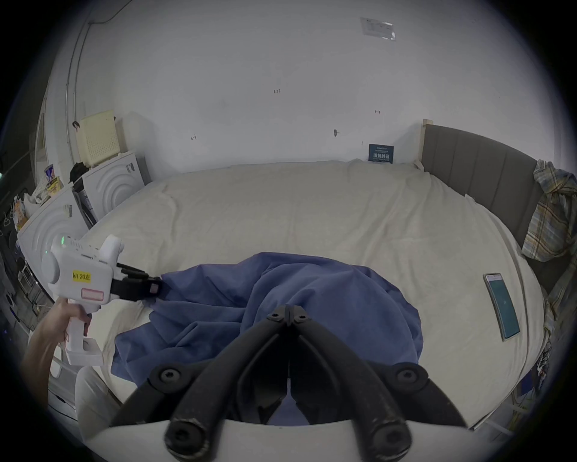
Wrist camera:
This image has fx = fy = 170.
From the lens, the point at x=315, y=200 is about 50.2 cm away.
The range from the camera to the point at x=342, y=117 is 85.1 cm.
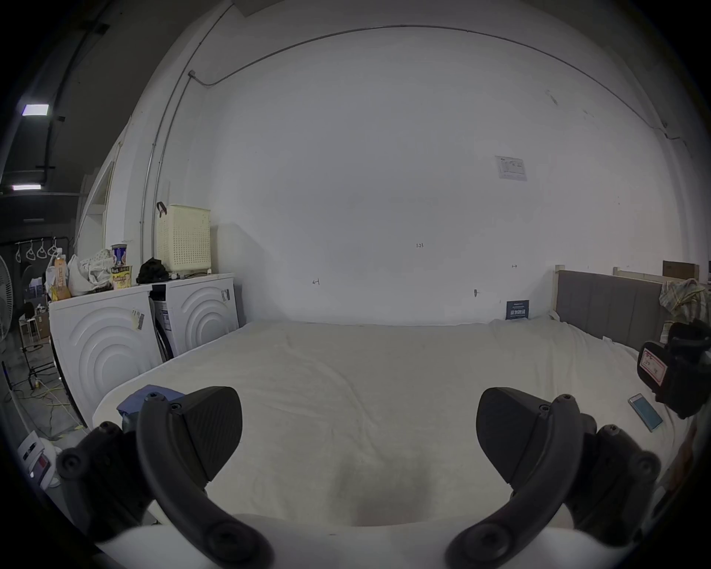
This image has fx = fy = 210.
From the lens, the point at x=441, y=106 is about 101.4 cm away.
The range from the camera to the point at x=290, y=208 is 131.6 cm.
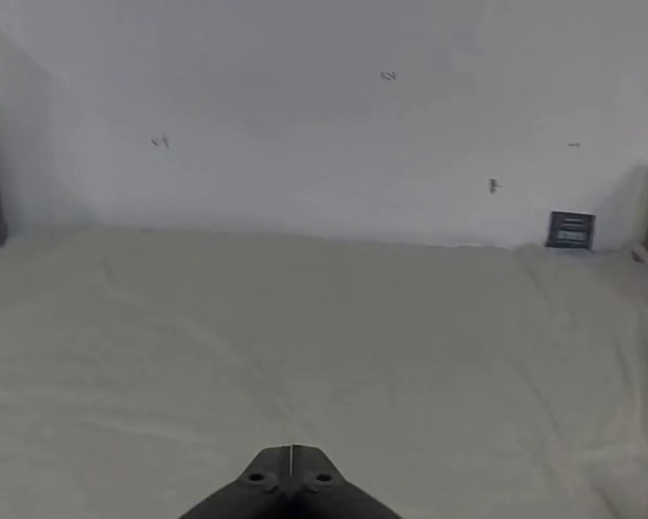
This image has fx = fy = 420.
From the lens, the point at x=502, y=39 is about 106.1 cm away.
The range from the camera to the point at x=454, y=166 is 118.4 cm.
